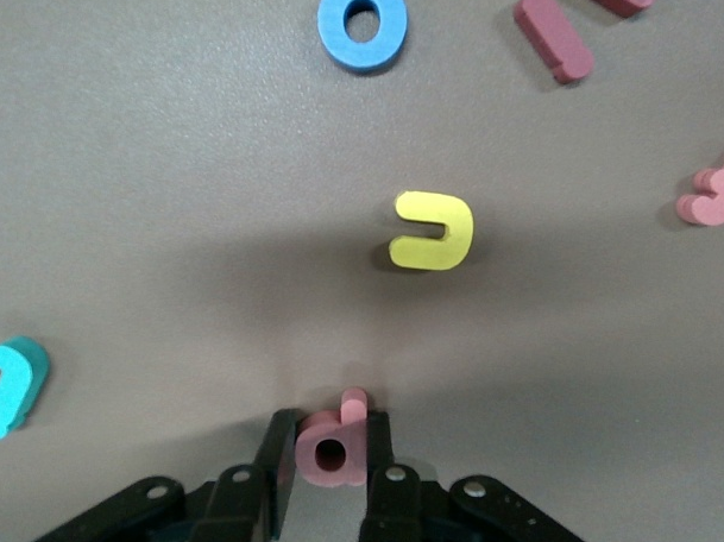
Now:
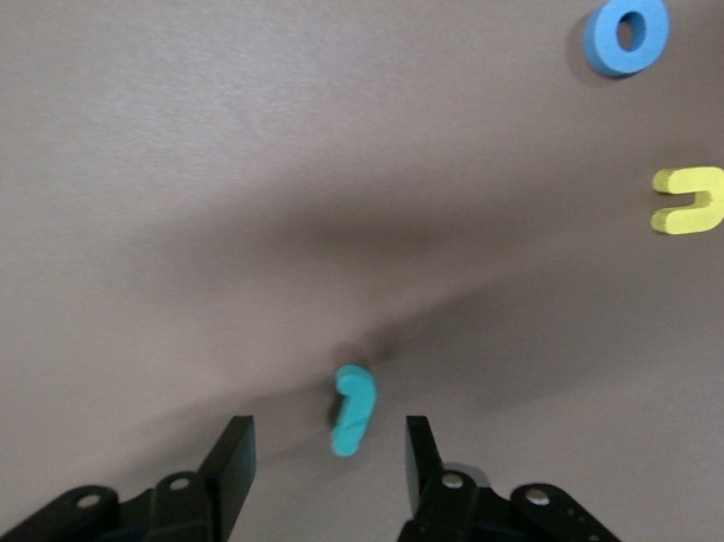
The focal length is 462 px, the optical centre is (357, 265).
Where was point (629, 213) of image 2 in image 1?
[363, 233]
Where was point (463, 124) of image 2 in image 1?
[172, 92]
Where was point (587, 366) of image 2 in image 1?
[301, 401]
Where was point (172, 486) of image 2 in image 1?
on the gripper
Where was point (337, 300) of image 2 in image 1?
[13, 260]
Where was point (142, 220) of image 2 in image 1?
out of view
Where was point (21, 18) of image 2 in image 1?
out of view
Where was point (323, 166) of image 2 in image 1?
[8, 108]
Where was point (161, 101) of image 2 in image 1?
out of view
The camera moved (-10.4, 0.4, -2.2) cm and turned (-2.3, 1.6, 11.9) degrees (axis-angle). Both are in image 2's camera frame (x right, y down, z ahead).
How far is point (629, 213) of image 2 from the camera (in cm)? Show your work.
Match in image 1: (363, 233)
Lens distortion: small
Without the rotation = (363, 233) rotated by (2.3, -1.6, -11.9) degrees = (342, 215)
Shift in x = 342 - 629 = -287 px
Pixels from centre = 342 - 357 = -15 px
Depth = (focal length * move right - pixels from centre * move ahead) / shift = (462 * (-10.4) - (-15) * (-2.2)) / (-287) = (-4804.8 - 33) / (-287) = -4837.8 / (-287) = 16.9 cm
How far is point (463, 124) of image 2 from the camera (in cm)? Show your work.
Match in image 1: (172, 92)
Lens distortion: small
Without the rotation = (172, 92) rotated by (2.3, -1.6, -11.9) degrees = (119, 113)
Shift in x = 119 - 463 = -344 px
Pixels from centre = 119 - 357 = -238 px
Depth = (focal length * move right - pixels from centre * move ahead) / shift = (462 * (-10.4) - (-238) * (-2.2)) / (-344) = (-4804.8 - 523.6) / (-344) = -5328.4 / (-344) = 15.5 cm
